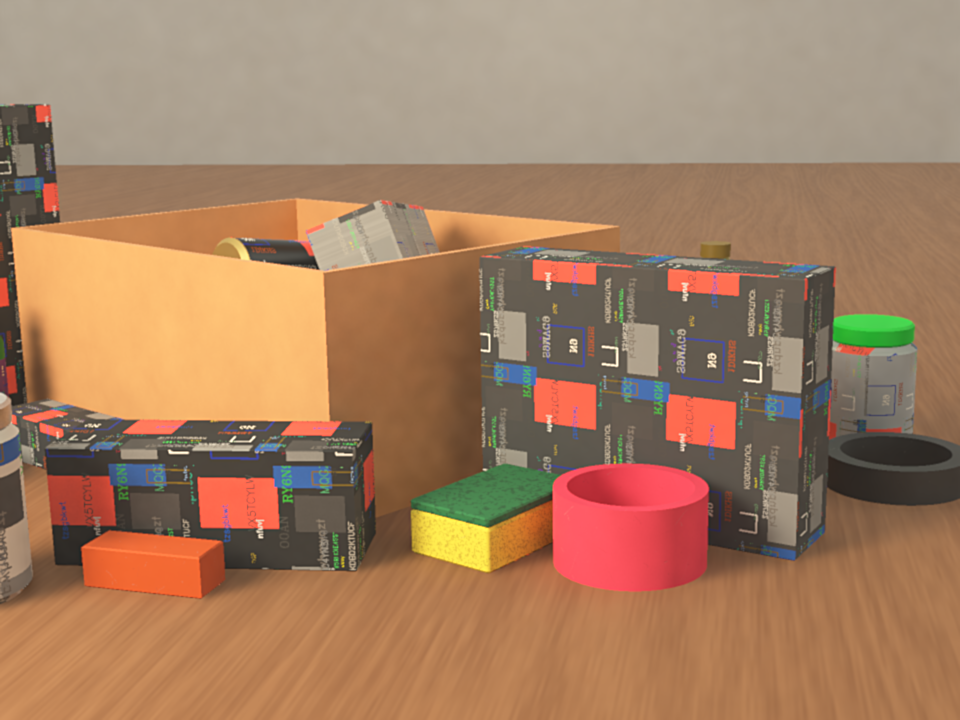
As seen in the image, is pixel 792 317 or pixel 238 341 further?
pixel 238 341

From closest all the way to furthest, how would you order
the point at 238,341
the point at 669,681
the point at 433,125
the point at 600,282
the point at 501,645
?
the point at 669,681
the point at 501,645
the point at 600,282
the point at 238,341
the point at 433,125

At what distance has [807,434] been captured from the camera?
31.36 inches

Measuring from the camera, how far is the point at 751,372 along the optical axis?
792 mm

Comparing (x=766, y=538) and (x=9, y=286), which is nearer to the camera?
(x=766, y=538)

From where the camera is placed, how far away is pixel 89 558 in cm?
77.5

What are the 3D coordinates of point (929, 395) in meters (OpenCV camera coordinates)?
(0.402, 0.032, 1.191)

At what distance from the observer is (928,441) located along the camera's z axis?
3.157ft

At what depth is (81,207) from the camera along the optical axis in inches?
117.90

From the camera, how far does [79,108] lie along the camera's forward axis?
4345mm

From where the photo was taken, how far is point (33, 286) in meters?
1.09

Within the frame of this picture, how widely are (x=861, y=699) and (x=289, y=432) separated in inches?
14.71

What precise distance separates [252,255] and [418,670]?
48.3cm

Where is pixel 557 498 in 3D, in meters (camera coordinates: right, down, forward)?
(0.045, 0.081, 0.782)

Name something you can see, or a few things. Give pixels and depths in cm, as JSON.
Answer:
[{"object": "box", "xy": [667, 378], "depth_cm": 82.3}]

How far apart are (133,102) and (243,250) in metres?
3.46

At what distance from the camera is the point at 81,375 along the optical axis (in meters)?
1.06

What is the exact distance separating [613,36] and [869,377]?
312.5cm
